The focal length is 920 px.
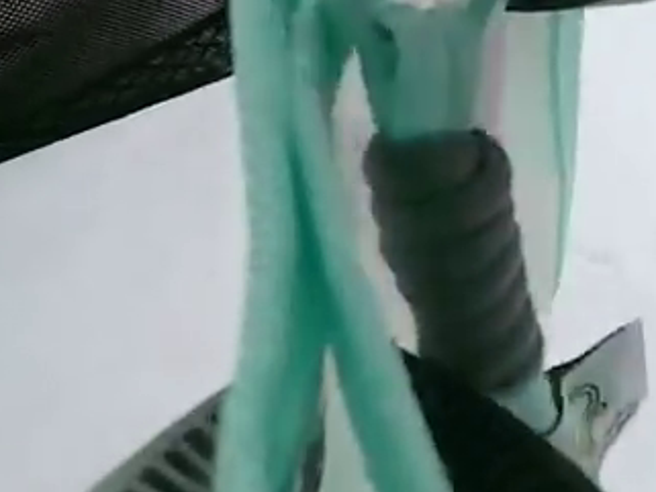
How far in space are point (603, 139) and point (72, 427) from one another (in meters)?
0.243

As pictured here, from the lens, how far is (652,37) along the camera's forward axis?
1.461ft

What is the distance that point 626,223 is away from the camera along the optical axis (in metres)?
0.353

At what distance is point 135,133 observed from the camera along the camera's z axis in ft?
1.484

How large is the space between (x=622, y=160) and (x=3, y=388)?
257mm

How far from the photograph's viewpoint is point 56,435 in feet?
1.049

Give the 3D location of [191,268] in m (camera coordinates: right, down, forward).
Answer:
(-0.054, 0.009, 0.368)

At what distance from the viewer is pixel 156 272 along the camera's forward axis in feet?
1.220

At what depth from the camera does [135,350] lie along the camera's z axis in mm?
341

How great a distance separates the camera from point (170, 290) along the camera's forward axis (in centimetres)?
36.2

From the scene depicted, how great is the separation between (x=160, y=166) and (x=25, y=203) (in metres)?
0.062

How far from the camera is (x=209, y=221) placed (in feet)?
1.273

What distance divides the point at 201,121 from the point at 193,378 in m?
0.163

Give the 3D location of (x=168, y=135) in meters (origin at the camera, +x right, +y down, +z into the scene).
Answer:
(-0.076, -0.053, 0.444)

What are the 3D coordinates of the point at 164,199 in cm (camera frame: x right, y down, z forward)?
(-7.1, -2.1, 40.7)

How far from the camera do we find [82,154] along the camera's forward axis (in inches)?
17.65
